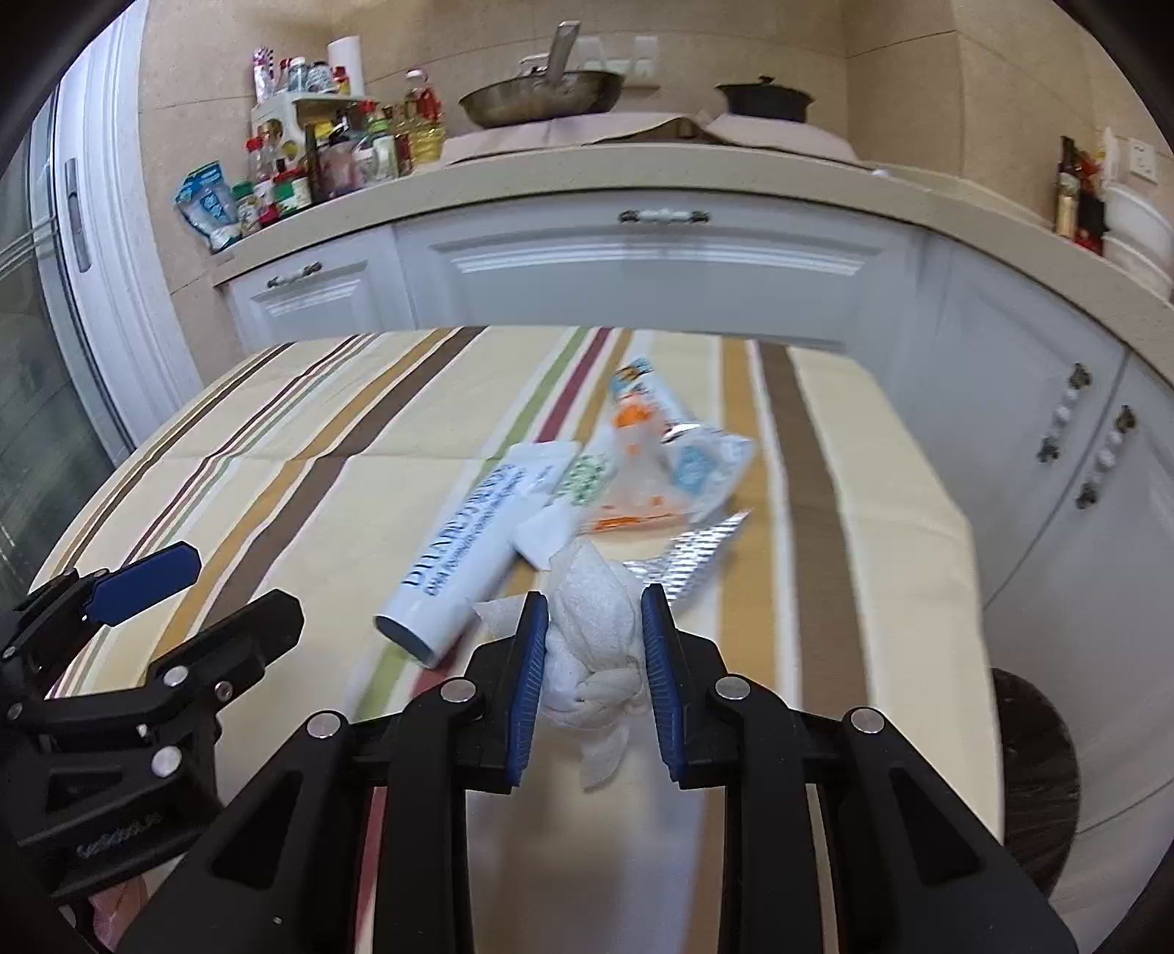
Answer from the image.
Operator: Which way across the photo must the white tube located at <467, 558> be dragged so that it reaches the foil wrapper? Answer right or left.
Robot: Right
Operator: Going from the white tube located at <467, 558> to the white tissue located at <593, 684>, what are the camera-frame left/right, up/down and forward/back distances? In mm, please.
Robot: Right 47 mm, down 22 mm and back 59 mm
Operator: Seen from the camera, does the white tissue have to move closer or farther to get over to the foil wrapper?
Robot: Farther
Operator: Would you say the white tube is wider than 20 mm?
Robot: Yes
